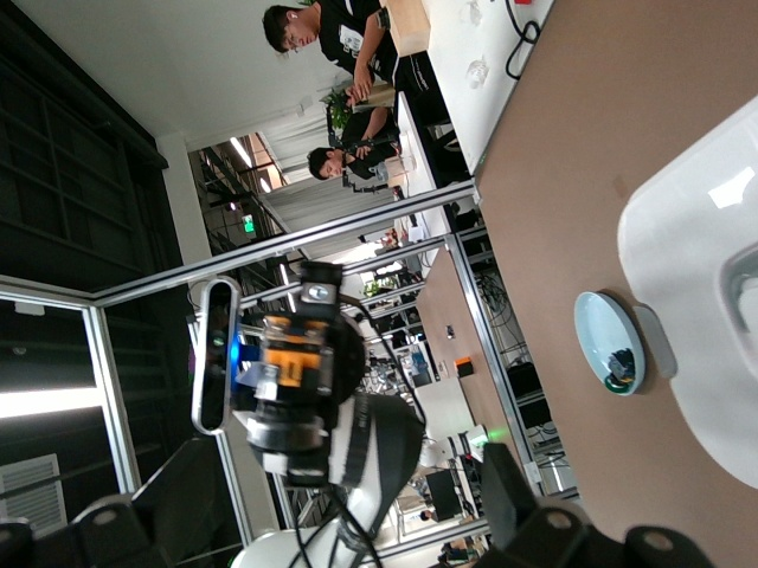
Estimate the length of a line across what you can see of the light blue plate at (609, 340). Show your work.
True size ≈ 18.2 cm
Opposite edges: (585, 293), (634, 391)
Size in pixels = √((634 − 585)² + (391 − 293)²) = 110 px
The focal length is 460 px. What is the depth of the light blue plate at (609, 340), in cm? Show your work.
Depth = focal length × true size ÷ size in pixels = 460 × 18.2 ÷ 110 = 76.1 cm
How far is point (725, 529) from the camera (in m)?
0.633
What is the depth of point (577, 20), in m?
0.627
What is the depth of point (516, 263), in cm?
117.4
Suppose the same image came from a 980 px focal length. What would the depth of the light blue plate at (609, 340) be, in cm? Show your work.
Depth = focal length × true size ÷ size in pixels = 980 × 18.2 ÷ 110 = 162.1 cm
